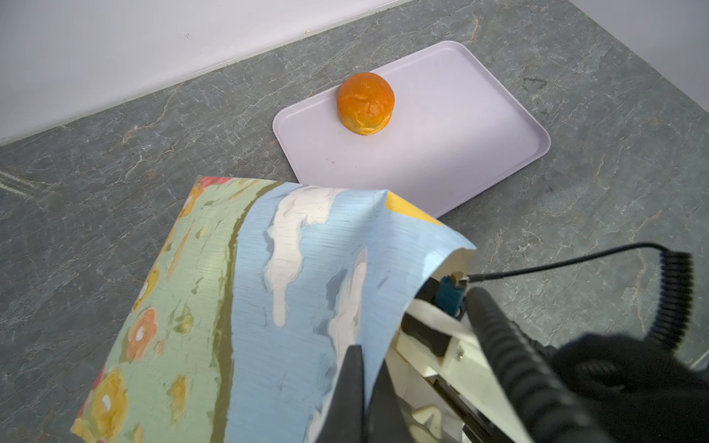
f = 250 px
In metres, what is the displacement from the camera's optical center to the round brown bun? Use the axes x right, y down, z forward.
(0.010, -0.173, 0.373)

